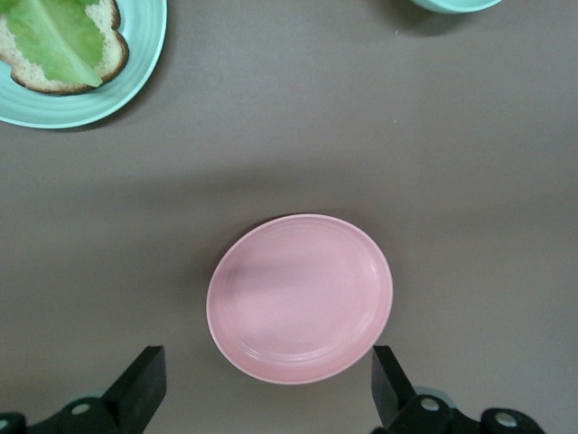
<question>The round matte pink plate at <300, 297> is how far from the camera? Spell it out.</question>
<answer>thirty-nine centimetres</answer>
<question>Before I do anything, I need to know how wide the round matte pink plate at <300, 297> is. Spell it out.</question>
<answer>twenty centimetres</answer>
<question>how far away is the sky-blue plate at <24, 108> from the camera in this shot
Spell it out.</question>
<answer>twenty-nine centimetres</answer>
